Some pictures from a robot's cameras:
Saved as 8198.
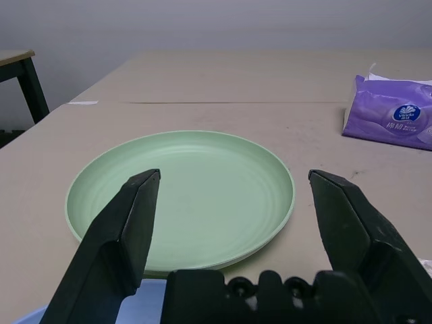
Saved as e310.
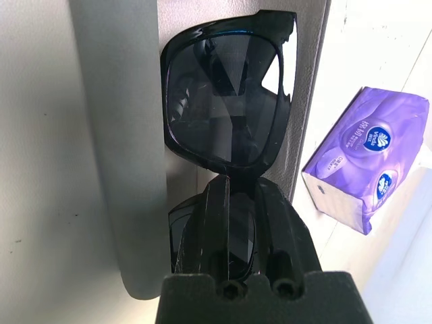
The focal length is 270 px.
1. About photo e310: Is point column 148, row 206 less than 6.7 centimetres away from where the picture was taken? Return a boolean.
False
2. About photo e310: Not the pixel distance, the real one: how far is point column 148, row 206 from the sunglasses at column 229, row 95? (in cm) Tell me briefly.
They're about 5.9 centimetres apart.
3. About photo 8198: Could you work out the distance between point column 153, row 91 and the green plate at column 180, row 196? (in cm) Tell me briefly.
I get 36.1 centimetres.
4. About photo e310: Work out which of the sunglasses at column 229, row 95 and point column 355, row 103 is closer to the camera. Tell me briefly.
The sunglasses at column 229, row 95 is nearer.
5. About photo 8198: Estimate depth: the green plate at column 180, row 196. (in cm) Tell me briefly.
The green plate at column 180, row 196 sits about 24.0 centimetres away.
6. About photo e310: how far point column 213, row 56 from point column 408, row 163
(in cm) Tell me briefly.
I get 23.8 centimetres.
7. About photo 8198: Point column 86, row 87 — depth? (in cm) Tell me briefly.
It's about 137.7 centimetres away.
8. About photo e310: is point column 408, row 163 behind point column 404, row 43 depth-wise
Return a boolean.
False
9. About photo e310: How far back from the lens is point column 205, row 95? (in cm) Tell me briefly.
That's 10.9 centimetres.
